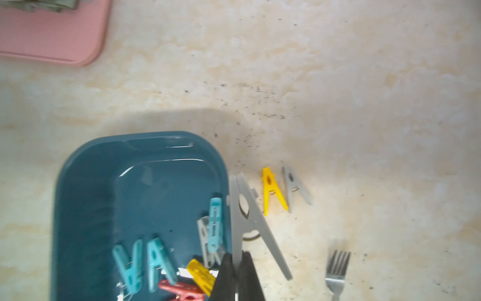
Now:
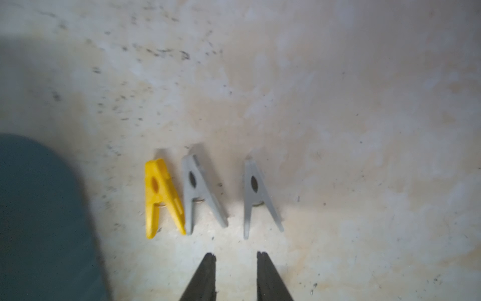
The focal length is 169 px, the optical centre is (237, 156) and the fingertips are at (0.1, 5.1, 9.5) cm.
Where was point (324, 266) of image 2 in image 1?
[369, 239]
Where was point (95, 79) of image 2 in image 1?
[236, 127]
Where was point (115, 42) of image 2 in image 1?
[249, 111]
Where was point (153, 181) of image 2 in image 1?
[268, 178]
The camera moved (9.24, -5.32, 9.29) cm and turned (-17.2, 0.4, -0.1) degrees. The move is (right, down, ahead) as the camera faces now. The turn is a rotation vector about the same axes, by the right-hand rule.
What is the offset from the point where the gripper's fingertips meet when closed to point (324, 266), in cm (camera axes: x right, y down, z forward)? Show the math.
Same point in image 1: (369, 239)
Lens distortion: small
Without the rotation = (369, 239) rotated by (17.2, -0.4, 0.1) degrees = (355, 183)
Shift in y = 183 − 266 = -83 px
Pixels from centre = 183 − 156 = 27 px
Depth = (focal length × move down − pixels from centre × move ahead) / shift = (169 × (-5.32) − 27 × 9.29) / (-83) = (-899.08 − 250.83) / (-83) = -1149.91 / (-83) = 13.9 cm
Right of the camera ≈ 7.2 cm
Down from the camera ≈ 8.4 cm
Offset = (right, down, depth) − fingertips = (7.2, 8.4, 13.9) − (0.1, 5.1, 9.5) = (7.1, 3.3, 4.4) cm
Would closing now pinch that exact spot? no
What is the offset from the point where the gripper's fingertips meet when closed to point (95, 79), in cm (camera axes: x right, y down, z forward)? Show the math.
Same point in image 1: (236, 127)
Lens distortion: small
Without the rotation = (236, 127) rotated by (17.2, -0.4, 0.1) degrees = (235, 70)
Shift in x = 235 − 95 = 140 px
Pixels from centre = 235 − 237 = -2 px
Depth = (focal length × move right − pixels from centre × move ahead) / shift = (169 × 9.24 − (-2) × 9.29) / 140 = (1561.56 − (-18.58)) / 140 = 1580.14 / 140 = 11.3 cm
Right of the camera ≈ -9.5 cm
Down from the camera ≈ -4.8 cm
Offset = (right, down, depth) − fingertips = (-9.5, -4.8, 11.3) − (0.1, 5.1, 9.5) = (-9.6, -9.9, 1.8) cm
Would closing now pinch that exact spot? no
